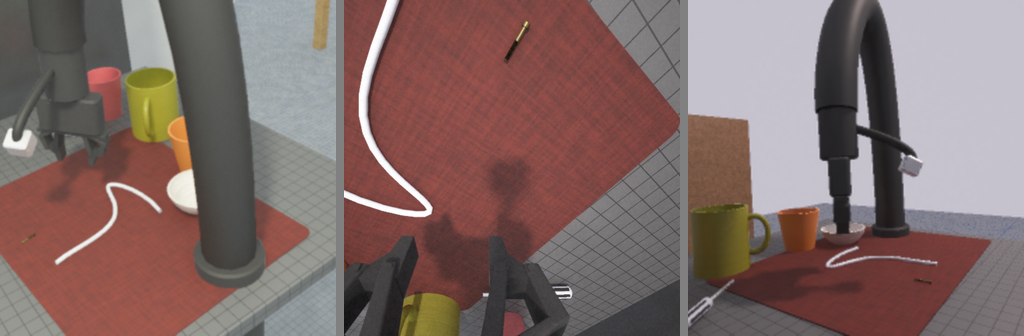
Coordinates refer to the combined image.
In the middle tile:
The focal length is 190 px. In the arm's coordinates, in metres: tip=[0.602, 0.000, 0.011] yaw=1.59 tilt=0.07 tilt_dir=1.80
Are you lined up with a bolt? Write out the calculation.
Bolt: at (518, 38)
Spot straight below the gripper: (458, 184)
Gap right in the image ≈ 0.044 m
Gap up in the image ≈ 0.110 m
Image right, in the arm's axes = (cos(yaw), sin(yaw)) = (cos(1.59), sin(1.59)) = (-0.019, 1.000)
Image up, in the arm's axes = (-sin(yaw), cos(yaw)) = (-1.000, -0.019)
Move = gap right × image right + gap up × image up = 0.044 × (-0.019, 1.000) + 0.110 × (-1.000, -0.019) = (-0.111, 0.042) m
New position = tip + move = (0.602, 0.000) + (-0.111, 0.042) = (0.491, 0.042) m
Length of the move = √((-0.111)² + 0.042²) = 0.119 m
Lined up (within 0.02 m)? 0.119 ≥ 0.02, so no
